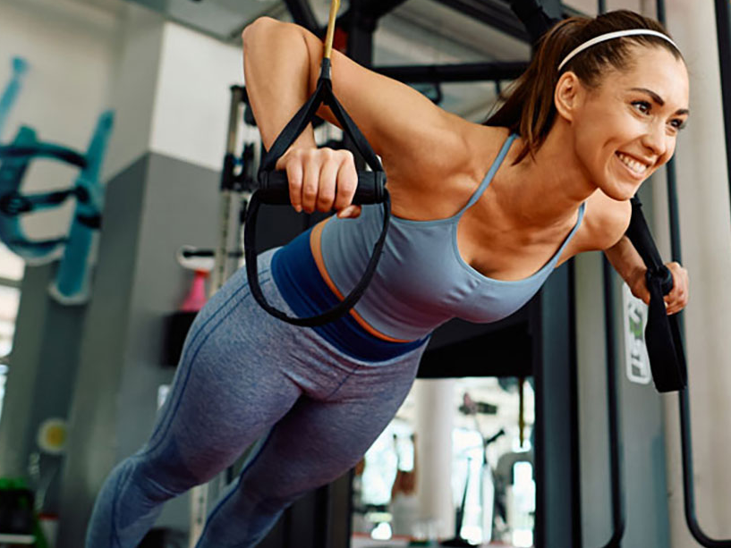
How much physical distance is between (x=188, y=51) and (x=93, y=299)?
5.16 ft

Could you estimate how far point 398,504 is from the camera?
312 inches

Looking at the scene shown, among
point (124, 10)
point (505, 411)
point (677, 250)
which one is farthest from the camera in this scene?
point (505, 411)

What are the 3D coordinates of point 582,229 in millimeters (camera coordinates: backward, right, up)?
(-1603, 356, 73)

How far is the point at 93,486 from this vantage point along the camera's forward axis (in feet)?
18.2

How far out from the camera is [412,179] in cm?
143

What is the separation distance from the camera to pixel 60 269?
6155mm

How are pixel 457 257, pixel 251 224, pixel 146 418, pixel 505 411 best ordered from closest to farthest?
pixel 251 224, pixel 457 257, pixel 146 418, pixel 505 411

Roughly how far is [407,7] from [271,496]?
198 inches

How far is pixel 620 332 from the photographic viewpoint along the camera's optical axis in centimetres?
385

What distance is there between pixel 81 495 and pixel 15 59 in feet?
8.47

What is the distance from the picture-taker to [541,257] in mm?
1542

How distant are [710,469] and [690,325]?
0.37 metres

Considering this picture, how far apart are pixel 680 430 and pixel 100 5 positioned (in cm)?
526

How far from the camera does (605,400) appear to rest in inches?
155

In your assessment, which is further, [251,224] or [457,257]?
[457,257]

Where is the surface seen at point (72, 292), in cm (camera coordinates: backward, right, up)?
(-614, -168, -10)

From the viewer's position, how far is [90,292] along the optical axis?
6.14 metres

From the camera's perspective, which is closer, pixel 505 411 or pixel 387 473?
pixel 387 473

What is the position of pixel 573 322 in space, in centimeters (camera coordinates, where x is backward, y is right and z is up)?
(-291, 62, -14)

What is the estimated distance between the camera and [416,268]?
1.44 meters

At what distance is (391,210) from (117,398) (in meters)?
4.29

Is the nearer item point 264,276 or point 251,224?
point 251,224
